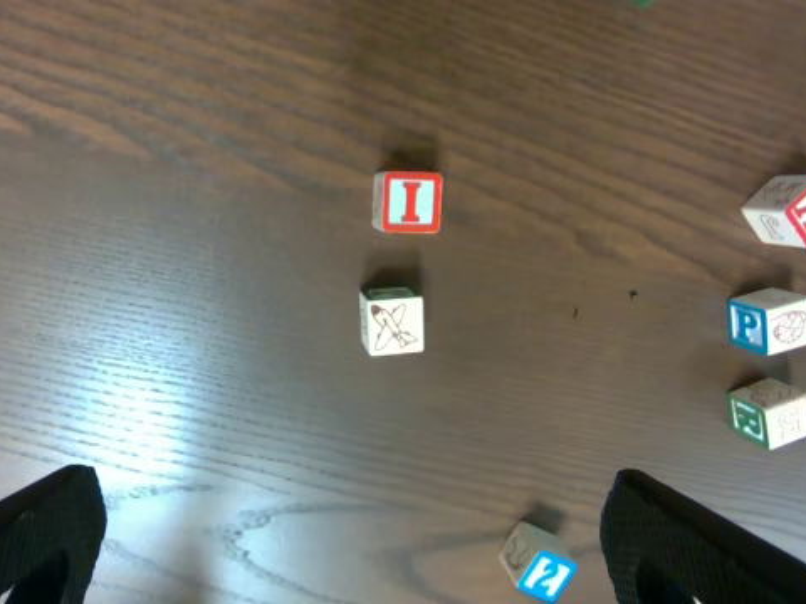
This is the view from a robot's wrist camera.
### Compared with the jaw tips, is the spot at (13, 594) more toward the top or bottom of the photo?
bottom

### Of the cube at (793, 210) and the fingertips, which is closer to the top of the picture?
the cube at (793, 210)

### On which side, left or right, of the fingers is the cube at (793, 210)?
right

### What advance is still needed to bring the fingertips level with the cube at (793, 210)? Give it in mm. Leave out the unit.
222

